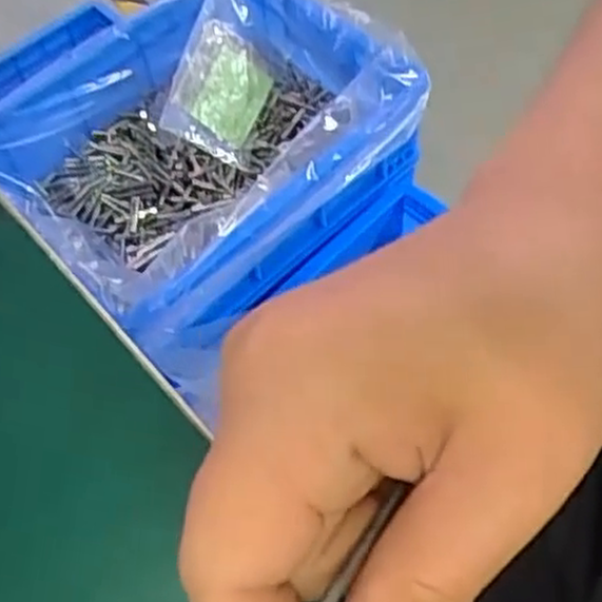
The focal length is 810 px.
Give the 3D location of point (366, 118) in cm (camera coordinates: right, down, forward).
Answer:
(6.2, -17.3, 77.9)

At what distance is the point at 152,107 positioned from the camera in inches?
35.83

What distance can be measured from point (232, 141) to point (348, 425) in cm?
74.5

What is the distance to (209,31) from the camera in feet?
2.769

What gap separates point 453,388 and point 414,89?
2.281 ft

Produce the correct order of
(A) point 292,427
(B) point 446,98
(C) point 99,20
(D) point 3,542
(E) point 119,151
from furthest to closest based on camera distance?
(B) point 446,98, (C) point 99,20, (E) point 119,151, (D) point 3,542, (A) point 292,427

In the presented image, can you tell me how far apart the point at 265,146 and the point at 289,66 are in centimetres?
11.2

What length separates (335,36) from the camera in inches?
33.13

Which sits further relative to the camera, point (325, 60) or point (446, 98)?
point (446, 98)

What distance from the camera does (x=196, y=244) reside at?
2.584 ft

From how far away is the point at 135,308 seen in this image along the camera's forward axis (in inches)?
26.57

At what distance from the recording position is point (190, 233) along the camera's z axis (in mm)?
785

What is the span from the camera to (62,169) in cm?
87.4

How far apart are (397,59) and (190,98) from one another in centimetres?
20.9

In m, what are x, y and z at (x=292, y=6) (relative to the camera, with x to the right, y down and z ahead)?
(-0.008, -0.310, 0.872)

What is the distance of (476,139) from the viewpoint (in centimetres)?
206.5

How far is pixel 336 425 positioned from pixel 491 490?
0.102ft

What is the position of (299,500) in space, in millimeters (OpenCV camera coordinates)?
(0, 33, 133)

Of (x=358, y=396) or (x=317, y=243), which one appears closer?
(x=358, y=396)

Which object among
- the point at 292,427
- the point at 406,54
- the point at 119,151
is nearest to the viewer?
the point at 292,427

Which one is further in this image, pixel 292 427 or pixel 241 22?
pixel 241 22

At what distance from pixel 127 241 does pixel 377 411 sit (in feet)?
2.382

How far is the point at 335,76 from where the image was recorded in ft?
2.833
